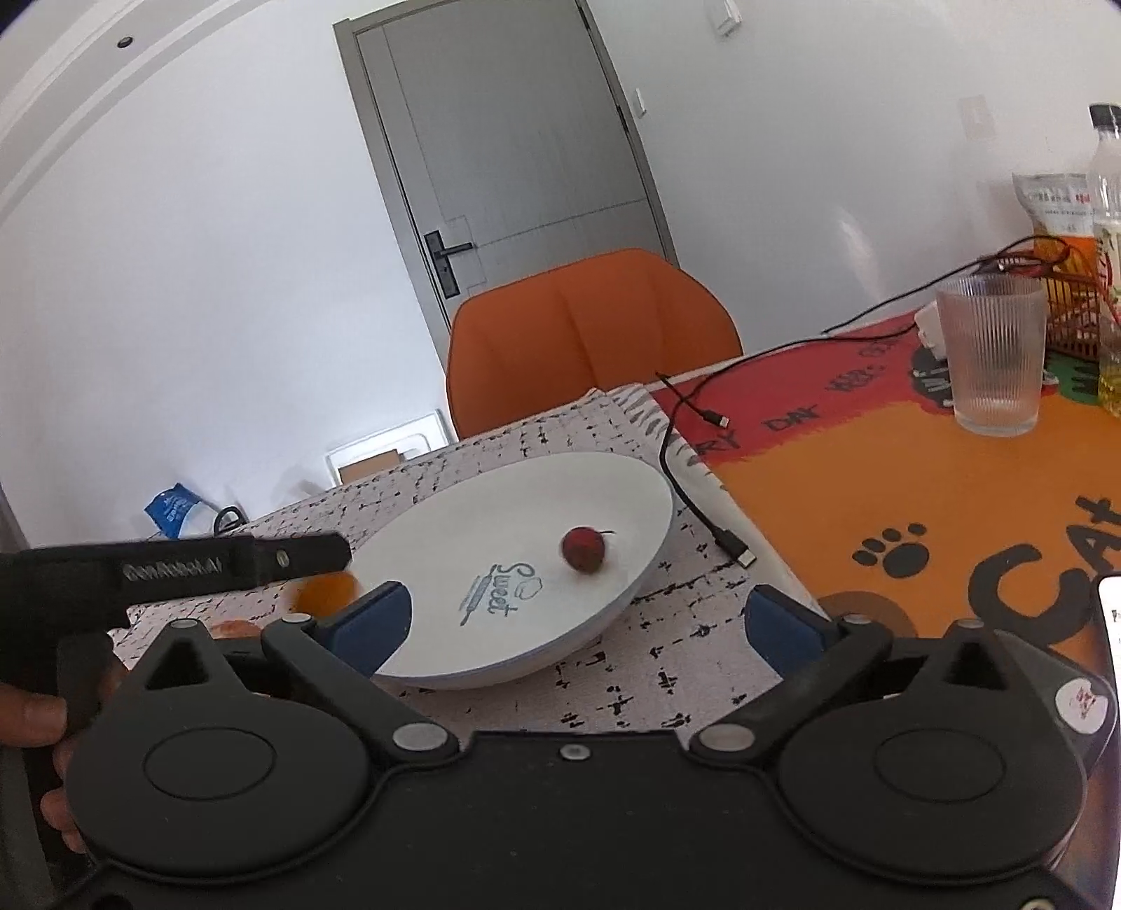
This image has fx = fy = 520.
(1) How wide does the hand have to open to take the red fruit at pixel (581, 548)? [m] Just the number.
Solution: 0.024
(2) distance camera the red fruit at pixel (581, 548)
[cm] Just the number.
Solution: 27.5
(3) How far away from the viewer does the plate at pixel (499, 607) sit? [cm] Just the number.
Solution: 27.7
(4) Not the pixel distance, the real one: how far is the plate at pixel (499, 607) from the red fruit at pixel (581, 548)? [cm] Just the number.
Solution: 5.6
